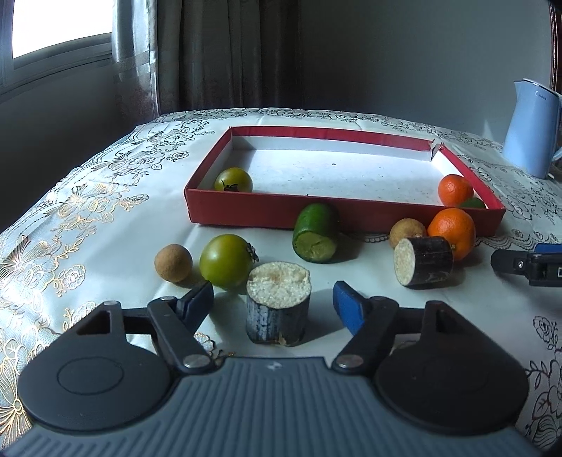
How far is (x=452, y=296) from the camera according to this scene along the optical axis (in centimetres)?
15.1

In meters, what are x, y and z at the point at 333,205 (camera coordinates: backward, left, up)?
(-0.193, -0.045, 0.013)

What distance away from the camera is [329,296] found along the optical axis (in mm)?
159

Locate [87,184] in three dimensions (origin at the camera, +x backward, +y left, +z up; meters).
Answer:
(-0.287, 0.252, 0.052)

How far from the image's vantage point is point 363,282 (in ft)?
0.55

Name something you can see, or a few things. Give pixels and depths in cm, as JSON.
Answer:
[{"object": "upright cane stub", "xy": [277, 307], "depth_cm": 11.7}, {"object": "green tomato", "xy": [227, 260], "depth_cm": 15.1}]

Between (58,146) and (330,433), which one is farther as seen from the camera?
(58,146)

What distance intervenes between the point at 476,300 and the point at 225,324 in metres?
0.18

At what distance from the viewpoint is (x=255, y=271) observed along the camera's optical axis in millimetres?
138

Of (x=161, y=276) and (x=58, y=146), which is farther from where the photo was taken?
(x=58, y=146)

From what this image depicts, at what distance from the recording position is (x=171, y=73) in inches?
23.44

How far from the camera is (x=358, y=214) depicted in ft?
0.64

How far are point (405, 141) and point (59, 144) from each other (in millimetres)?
827

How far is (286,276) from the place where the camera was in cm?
13.4

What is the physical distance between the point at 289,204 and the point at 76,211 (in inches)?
9.40

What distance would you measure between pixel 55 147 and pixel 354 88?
1.23 meters

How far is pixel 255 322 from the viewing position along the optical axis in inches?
4.89

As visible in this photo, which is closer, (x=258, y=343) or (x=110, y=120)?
(x=258, y=343)
